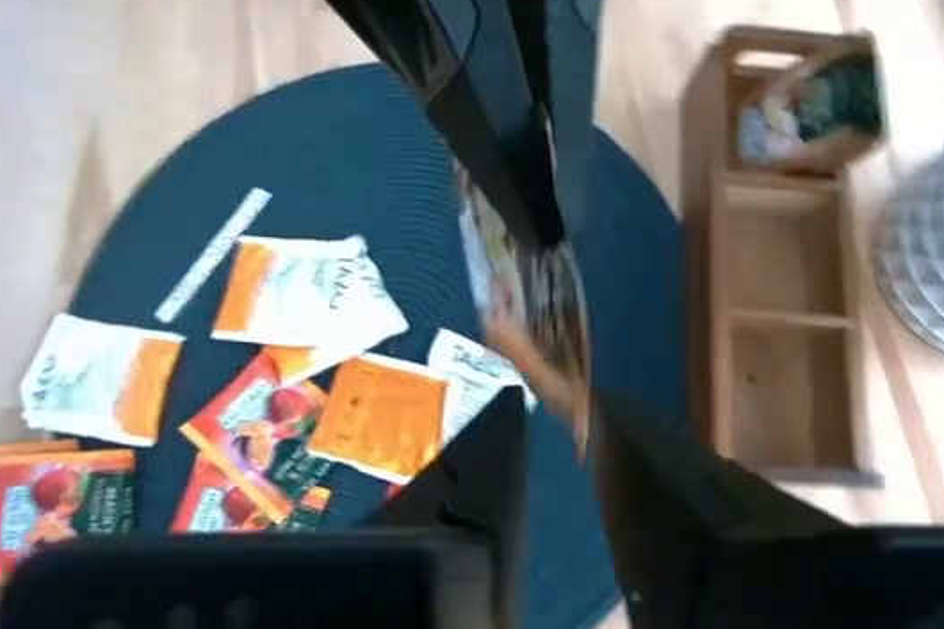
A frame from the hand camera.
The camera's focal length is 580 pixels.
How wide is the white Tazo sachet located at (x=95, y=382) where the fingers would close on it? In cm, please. 8.1 cm
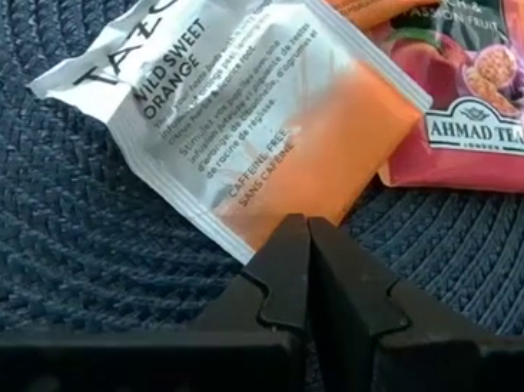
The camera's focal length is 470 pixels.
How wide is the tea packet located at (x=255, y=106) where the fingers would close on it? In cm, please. 7.2 cm
